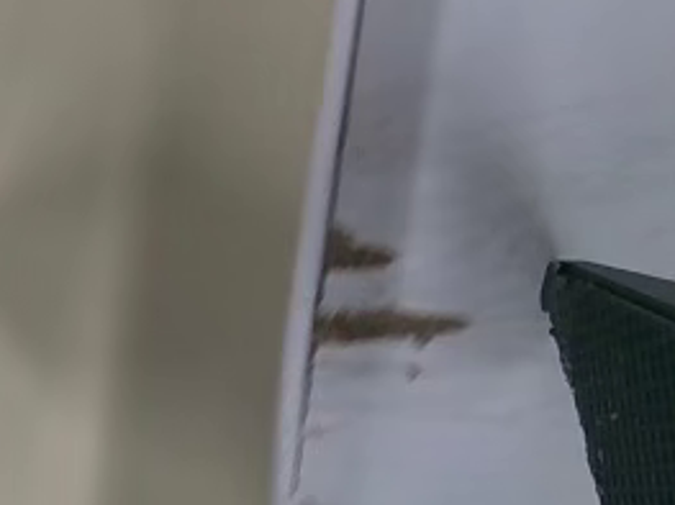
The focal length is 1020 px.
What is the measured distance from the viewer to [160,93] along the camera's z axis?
10.8 cm

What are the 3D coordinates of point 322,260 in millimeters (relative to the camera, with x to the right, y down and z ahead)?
(-2, 1, 104)

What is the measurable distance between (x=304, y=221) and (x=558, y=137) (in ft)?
0.087

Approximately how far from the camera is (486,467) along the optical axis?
108 millimetres

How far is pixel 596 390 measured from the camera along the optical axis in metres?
0.096

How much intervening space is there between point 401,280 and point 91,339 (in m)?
0.034

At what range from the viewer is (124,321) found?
10.9cm

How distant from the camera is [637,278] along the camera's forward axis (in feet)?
0.310

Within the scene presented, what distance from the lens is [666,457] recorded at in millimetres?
87

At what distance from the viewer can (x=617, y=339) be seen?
0.305 ft

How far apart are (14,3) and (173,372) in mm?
44

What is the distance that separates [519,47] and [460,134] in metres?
0.010

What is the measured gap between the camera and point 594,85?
0.348 feet

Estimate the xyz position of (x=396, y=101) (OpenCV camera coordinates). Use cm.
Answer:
(0.6, -1.5, 10.3)

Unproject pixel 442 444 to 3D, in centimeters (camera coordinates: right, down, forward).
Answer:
(1.0, 2.0, 10.7)

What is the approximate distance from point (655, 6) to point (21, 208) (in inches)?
2.67

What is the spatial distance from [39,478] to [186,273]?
2.8 cm

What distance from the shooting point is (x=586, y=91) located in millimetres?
106
